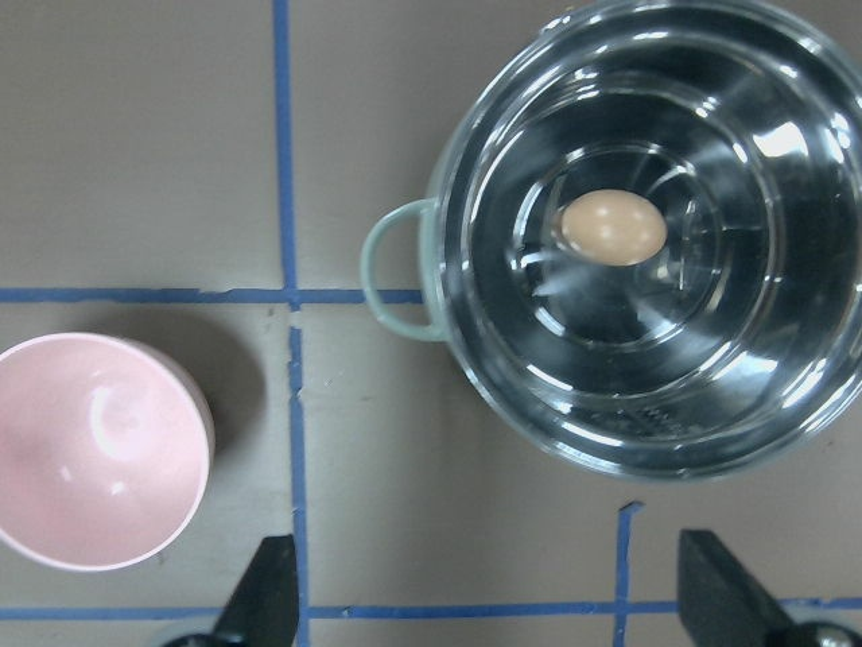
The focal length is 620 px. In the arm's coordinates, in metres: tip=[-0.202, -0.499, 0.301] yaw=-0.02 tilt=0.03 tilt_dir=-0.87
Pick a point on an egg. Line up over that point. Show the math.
Egg: pixel (614, 228)
Going straight down, the gripper lands at: (443, 349)
Offset right in the image ≈ 0.109 m
Offset up in the image ≈ 0.087 m
Image right, in the arm's axes = (cos(yaw), sin(yaw)) = (cos(-0.02), sin(-0.02)) = (1.000, -0.020)
Image up, in the arm's axes = (-sin(yaw), cos(yaw)) = (0.020, 1.000)
Move = offset right × image right + offset up × image up = 0.109 × (1.000, -0.020) + 0.087 × (0.020, 1.000) = (0.111, 0.085) m
Target = tip + move = (-0.202, -0.499) + (0.111, 0.085) = (-0.091, -0.414) m
Length of the move = √(0.111² + 0.085²) = 0.140 m
Lined up already (within 0.02 m)? 0.140 ≥ 0.02, so no
